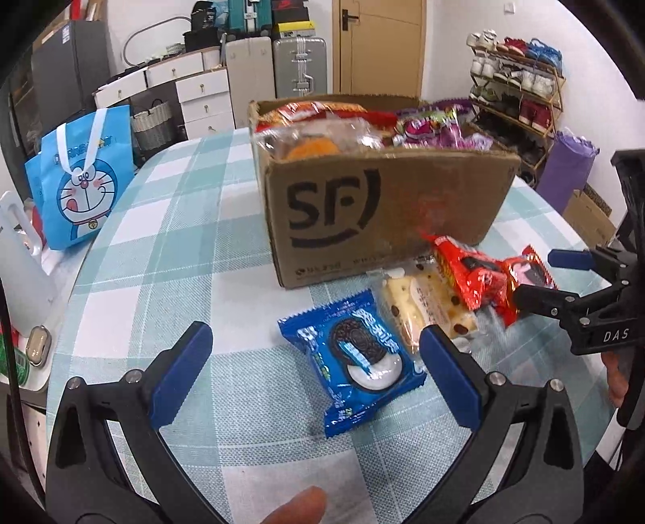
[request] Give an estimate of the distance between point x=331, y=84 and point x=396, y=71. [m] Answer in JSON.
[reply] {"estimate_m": 0.922}
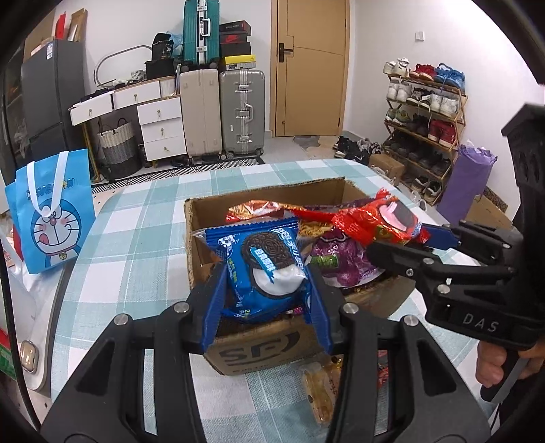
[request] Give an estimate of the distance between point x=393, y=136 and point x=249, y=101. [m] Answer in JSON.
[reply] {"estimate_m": 1.638}
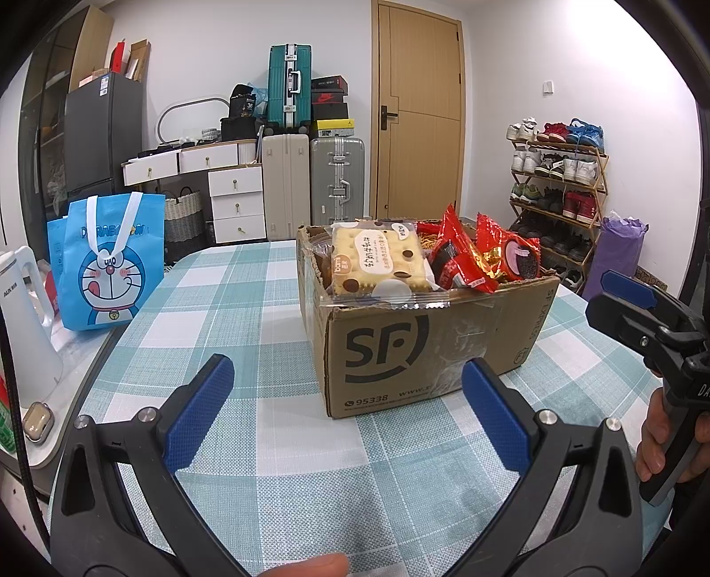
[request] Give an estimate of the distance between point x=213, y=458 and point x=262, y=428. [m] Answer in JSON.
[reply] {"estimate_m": 0.058}
